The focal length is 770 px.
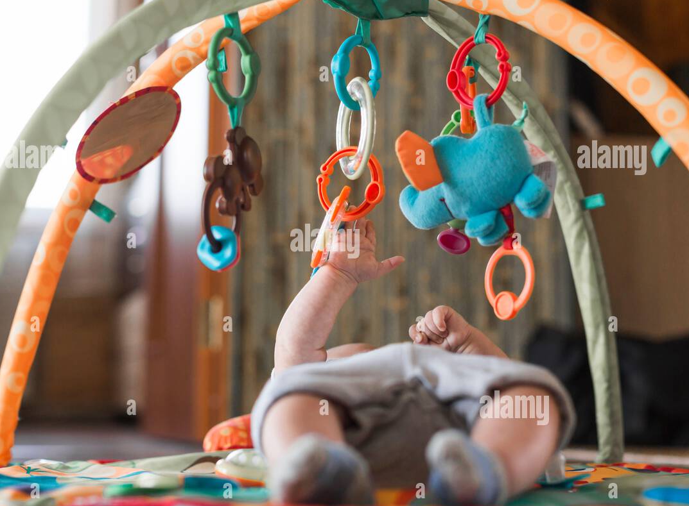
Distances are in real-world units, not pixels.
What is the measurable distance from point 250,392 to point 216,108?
30.5 inches

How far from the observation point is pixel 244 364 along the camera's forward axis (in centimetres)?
207

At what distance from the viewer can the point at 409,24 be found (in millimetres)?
2304

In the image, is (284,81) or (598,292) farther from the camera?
(284,81)

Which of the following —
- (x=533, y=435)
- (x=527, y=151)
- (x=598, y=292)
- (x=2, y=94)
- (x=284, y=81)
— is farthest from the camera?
(x=2, y=94)

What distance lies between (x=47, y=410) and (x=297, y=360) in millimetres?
2984

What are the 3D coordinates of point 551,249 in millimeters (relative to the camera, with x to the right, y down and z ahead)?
(633, -11, 2370)

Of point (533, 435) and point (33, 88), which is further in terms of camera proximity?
point (33, 88)

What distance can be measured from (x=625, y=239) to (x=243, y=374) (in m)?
1.28

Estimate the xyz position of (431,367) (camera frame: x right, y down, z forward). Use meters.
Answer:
(0.06, 0.09, 0.57)

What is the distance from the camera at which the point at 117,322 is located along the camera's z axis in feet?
11.2

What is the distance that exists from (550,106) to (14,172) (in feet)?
7.05

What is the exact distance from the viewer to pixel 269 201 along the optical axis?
2132 mm

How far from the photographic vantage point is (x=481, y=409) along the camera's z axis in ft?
1.76

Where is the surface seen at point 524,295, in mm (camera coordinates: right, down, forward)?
(154, 36, 661)

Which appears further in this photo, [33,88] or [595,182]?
[33,88]

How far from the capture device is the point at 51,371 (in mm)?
3345

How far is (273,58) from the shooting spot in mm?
2173

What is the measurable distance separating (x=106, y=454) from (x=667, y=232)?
182 centimetres

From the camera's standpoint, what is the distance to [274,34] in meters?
2.17

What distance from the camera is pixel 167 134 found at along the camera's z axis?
0.70m

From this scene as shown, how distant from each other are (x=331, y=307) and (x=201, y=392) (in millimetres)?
1506

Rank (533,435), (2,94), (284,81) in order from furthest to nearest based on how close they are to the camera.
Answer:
(2,94) → (284,81) → (533,435)
